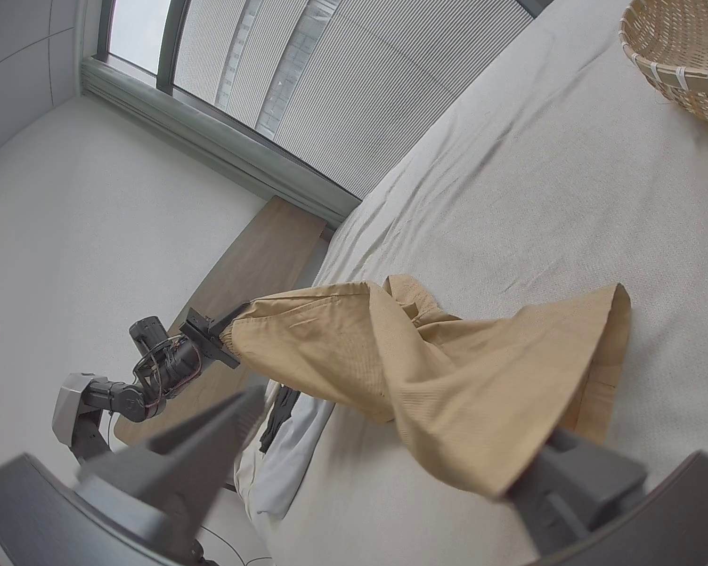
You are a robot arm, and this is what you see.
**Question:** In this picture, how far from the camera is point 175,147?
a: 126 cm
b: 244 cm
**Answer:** a

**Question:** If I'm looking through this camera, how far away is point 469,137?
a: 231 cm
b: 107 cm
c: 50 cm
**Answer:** c

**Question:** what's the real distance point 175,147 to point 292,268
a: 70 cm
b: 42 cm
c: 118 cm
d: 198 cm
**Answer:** c

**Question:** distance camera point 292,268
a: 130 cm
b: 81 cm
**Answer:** a

